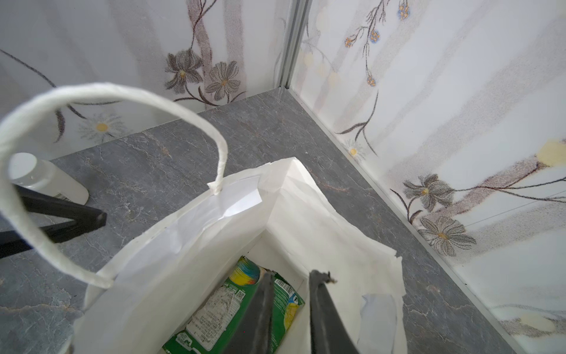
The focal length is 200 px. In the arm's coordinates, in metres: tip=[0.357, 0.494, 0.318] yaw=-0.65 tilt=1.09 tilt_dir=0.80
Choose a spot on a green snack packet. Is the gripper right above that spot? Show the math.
Green snack packet: at (220, 309)
Where the gripper would land: (247, 309)
Offset right in the image ~ -0.042 m
Offset up in the image ~ -0.001 m
Image right, in the arm's axes = (cos(yaw), sin(yaw)) = (cos(-0.65), sin(-0.65)) = (0.796, -0.605)
Image up, in the arm's axes = (-sin(yaw), cos(yaw)) = (0.605, 0.796)
Move = offset right * image right + offset up * image up = -0.042 * (0.796, -0.605) + (-0.001) * (0.605, 0.796) = (-0.034, 0.025) m
Target = tip + move = (0.357, 0.494) + (-0.034, 0.025) = (0.323, 0.519) m
Length of the move = sqrt((-0.034)**2 + 0.025**2) = 0.042 m
Lined up (within 0.02 m)? 0.042 >= 0.02, so no
